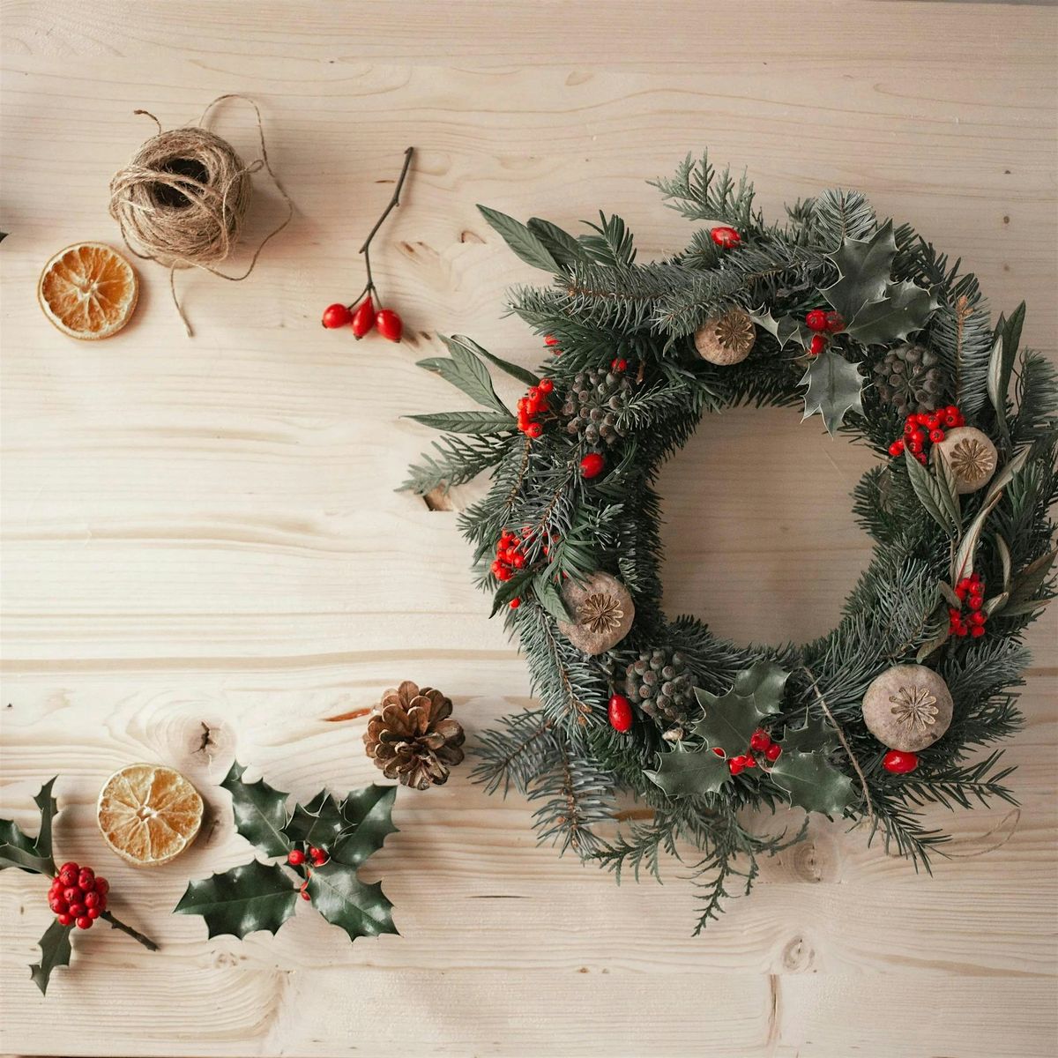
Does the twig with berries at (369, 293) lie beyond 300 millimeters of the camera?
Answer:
Yes
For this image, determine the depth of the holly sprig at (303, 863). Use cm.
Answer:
~56.0 centimeters
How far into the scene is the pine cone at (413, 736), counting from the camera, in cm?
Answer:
~55.8 centimeters
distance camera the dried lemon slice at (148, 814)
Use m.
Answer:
~0.569 meters
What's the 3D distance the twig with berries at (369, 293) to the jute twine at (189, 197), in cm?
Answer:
~9.2 centimeters
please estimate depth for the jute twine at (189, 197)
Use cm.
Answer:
~55.9 centimeters
